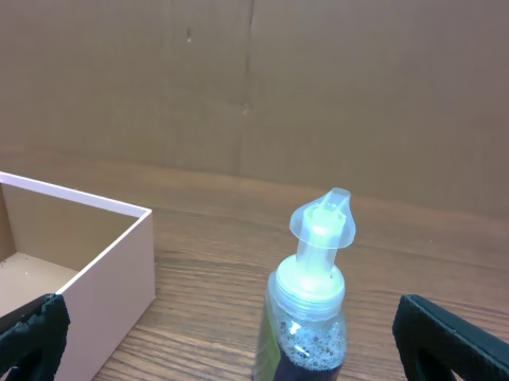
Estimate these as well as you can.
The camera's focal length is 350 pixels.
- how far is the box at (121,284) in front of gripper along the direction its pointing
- 14.7 cm
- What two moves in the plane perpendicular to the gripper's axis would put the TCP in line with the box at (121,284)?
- 8.5 cm to the left; 11.3 cm down
